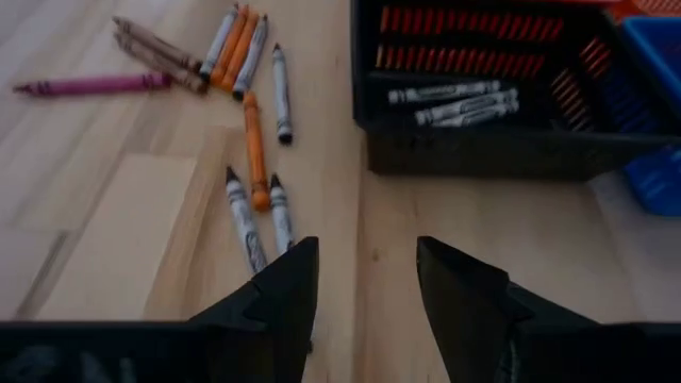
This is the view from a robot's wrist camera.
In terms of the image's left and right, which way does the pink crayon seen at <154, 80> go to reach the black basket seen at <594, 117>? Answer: Right
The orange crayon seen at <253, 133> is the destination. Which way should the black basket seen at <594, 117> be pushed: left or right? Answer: Left
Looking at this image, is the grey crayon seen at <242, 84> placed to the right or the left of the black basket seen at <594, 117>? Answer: Left
